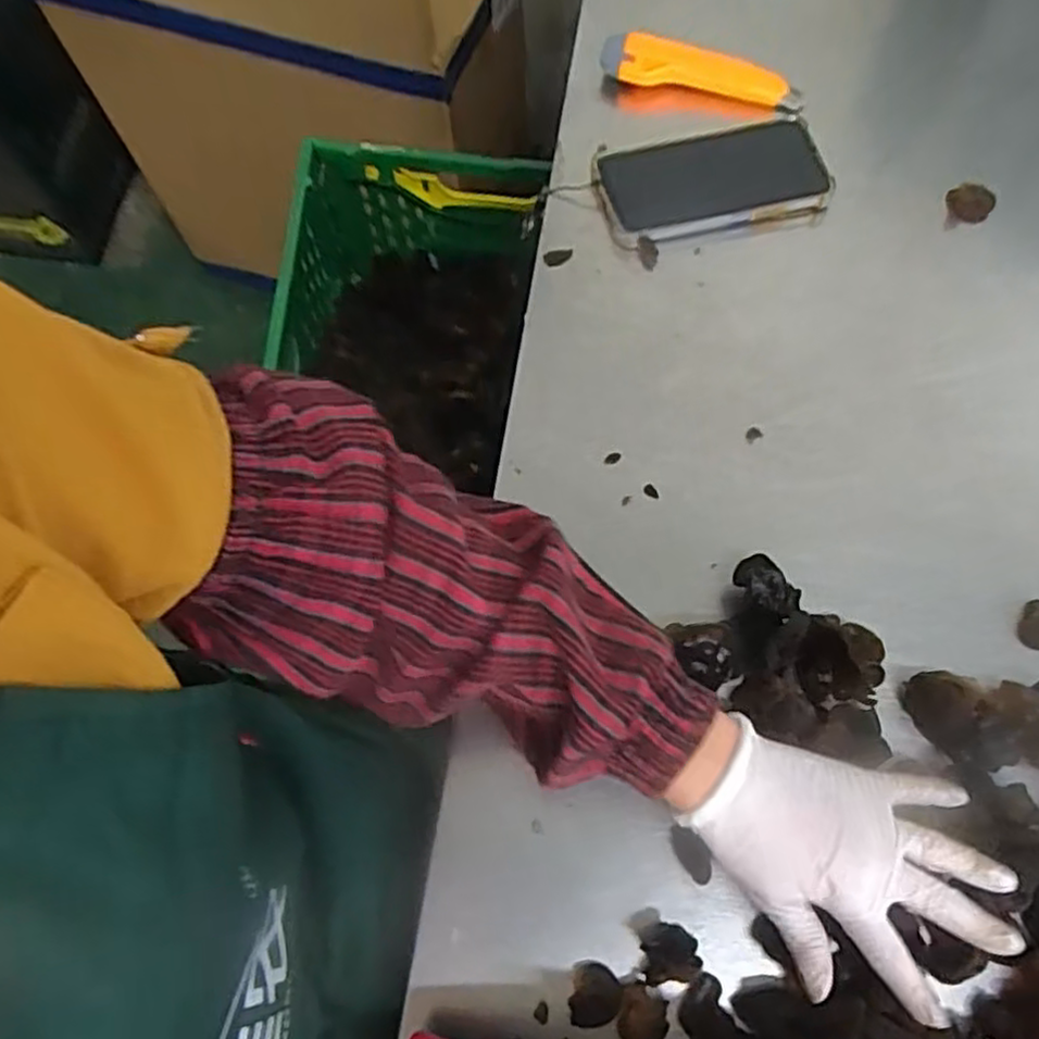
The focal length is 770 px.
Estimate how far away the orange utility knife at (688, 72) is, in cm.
57.0
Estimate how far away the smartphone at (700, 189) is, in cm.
54.7
